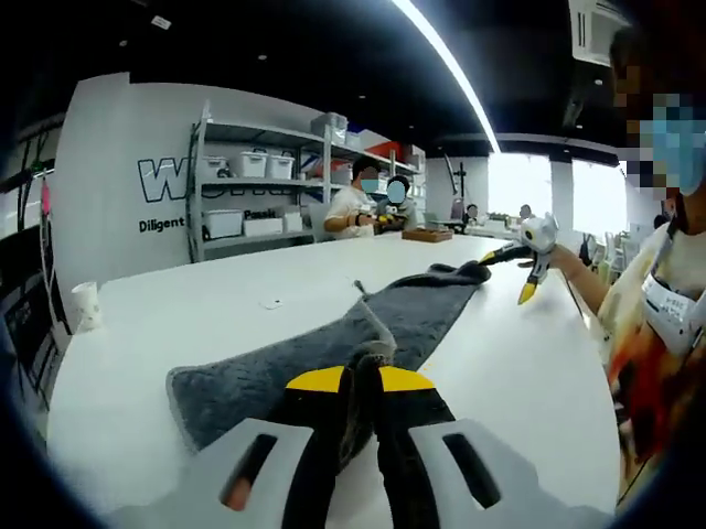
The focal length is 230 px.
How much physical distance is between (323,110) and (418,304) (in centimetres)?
379.6

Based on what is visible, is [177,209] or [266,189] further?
[266,189]

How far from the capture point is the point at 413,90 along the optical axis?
2.729 meters

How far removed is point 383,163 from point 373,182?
2.217 meters

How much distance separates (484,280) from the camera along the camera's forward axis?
54.7 centimetres

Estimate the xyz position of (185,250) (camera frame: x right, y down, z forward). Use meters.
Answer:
(-1.826, -0.145, 2.000)

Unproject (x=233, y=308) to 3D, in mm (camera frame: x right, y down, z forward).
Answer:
(-247, 87, 413)

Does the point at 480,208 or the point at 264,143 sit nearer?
the point at 264,143

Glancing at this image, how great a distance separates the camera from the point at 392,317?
0.372 meters

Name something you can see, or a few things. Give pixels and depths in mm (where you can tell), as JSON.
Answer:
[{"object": "white table", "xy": [200, 303], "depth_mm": 420}, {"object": "long dark grey towel", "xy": [330, 347], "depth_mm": 291}, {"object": "paper cup", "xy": [85, 303]}, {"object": "wooden box", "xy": [427, 234], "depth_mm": 1430}]

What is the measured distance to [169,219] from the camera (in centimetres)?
180.3

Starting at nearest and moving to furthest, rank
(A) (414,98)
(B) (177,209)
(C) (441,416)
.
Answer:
(C) (441,416) < (B) (177,209) < (A) (414,98)

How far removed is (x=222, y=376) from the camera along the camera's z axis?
0.208 m

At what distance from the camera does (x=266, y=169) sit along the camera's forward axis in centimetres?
206.6

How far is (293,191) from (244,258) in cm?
235.0

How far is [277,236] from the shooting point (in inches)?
92.46

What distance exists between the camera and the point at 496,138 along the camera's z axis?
4437 millimetres

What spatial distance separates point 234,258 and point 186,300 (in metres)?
0.501
